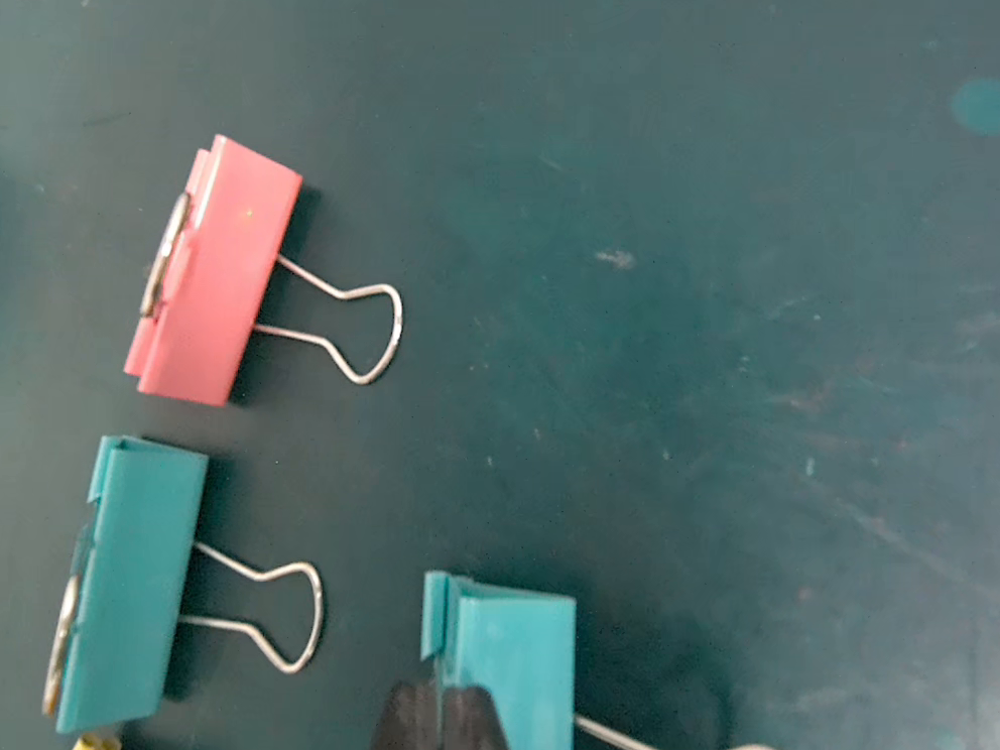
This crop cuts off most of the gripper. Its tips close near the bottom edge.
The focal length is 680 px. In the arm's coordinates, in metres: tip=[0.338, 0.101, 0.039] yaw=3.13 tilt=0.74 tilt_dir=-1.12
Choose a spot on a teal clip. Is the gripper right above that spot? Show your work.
Teal clip: pixel (515, 671)
Where the gripper would land: (488, 671)
Gap right in the image ~ 0.014 m
Gap up in the image ~ 0.009 m
Image right, in the arm's axes = (cos(yaw), sin(yaw)) = (cos(3.13), sin(3.13)) = (-1.000, 0.012)
Image up, in the arm's axes = (-sin(yaw), cos(yaw)) = (-0.012, -1.000)
Move = gap right * image right + gap up * image up = 0.014 * (-1.000, 0.012) + 0.009 * (-0.012, -1.000) = (-0.014, -0.009) m
Target = tip + move = (0.338, 0.101) + (-0.014, -0.009) = (0.324, 0.092) m
Length of the move = sqrt((-0.014)**2 + (-0.009)**2) = 0.017 m
Lined up (within 0.02 m)? 0.017 < 0.02, so yes
